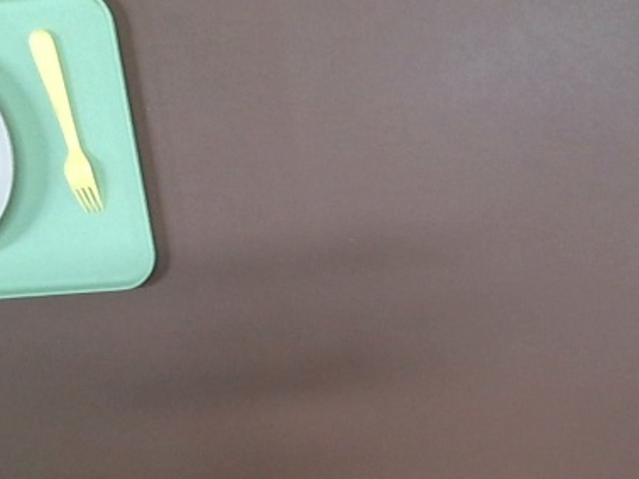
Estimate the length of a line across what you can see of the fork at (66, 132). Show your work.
Actual size: about 15.7 cm
Edge pixels: (36, 30), (90, 210)
Apparent size = sqrt((90 - 36)^2 + (210 - 30)^2) = 188 px
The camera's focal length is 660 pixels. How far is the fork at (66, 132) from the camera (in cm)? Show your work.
Depth = focal length * actual size / apparent size = 660 * 15.7 / 188 = 55.1 cm
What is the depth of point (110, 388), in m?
0.663
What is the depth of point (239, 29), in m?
0.558
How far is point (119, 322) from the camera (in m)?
0.641
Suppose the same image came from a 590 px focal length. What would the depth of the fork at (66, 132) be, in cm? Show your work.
Depth = focal length * actual size / apparent size = 590 * 15.7 / 188 = 49.3 cm
